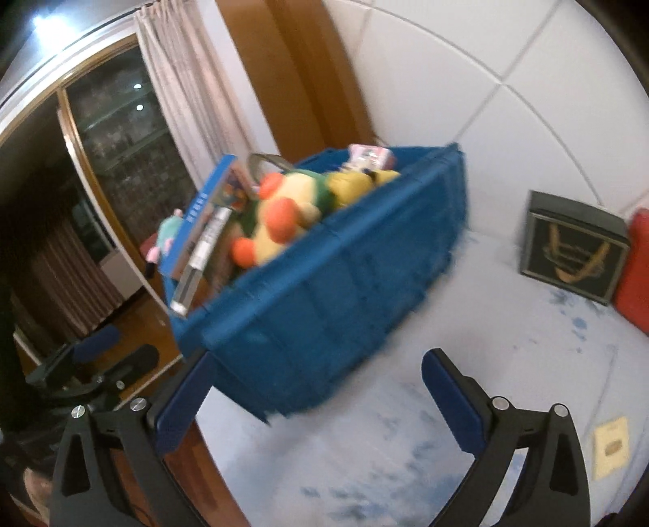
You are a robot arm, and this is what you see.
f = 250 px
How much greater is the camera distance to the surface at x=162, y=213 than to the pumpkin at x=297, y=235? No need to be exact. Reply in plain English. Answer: I can't find the pumpkin in this picture.
Between the blue book at x=199, y=219 and the surface at x=185, y=278, how far is it? No need to be exact. Reply in plain English. Answer: They're about 7 cm apart.
Where in the image do you see the silver-spined box, and how far from the camera (in cm)? Answer: x=203, y=256, 25 cm
